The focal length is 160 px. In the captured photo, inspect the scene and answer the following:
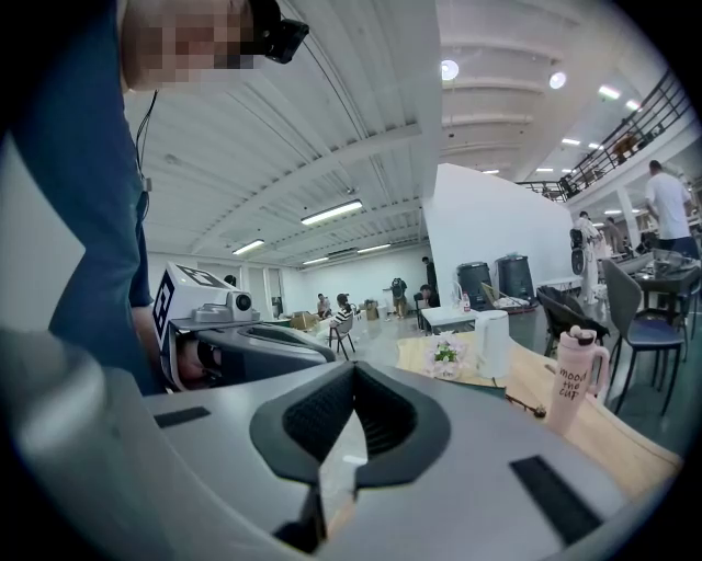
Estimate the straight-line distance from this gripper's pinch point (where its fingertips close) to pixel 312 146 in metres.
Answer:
2.322

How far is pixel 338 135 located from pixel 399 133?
0.713 metres

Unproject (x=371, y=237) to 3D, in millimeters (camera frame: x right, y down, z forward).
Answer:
(531, -1326, 5058)

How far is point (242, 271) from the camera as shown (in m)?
4.568

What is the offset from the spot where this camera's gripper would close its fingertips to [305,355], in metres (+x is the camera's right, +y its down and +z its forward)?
(-0.025, -0.003, -0.006)

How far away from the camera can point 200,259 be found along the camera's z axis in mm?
3626

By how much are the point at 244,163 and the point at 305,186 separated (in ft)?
3.273

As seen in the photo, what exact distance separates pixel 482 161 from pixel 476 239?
3.042m

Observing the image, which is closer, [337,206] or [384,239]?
[337,206]

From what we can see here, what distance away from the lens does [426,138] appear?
1.471 m

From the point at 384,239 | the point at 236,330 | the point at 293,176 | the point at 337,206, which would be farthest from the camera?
the point at 384,239

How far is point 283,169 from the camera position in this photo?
75.36 inches

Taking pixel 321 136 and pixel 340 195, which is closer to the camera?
pixel 321 136

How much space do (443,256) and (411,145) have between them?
203.2cm

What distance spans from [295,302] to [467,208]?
18.377 feet

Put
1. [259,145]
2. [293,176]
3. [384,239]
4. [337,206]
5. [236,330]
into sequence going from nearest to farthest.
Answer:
[236,330] < [259,145] < [293,176] < [337,206] < [384,239]

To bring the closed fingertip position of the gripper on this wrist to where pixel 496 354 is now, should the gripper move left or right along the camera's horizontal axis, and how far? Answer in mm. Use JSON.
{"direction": "right", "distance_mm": 556}

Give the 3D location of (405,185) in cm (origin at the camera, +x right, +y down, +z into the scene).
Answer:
(95.9, -177.0, 280.1)

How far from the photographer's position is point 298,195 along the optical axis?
257.8cm

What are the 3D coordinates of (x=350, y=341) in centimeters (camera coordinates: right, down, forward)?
(-7.4, 118.9, 306.5)

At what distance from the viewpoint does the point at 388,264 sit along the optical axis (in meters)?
5.468

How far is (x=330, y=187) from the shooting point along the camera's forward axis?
8.426 ft

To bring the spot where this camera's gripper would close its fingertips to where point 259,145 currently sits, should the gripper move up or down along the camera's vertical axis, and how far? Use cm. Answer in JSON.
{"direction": "up", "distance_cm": 157.0}

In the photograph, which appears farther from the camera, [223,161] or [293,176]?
[293,176]

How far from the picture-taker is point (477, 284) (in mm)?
2635

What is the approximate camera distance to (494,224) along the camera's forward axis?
2.732 metres

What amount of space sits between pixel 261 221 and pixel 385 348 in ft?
11.800
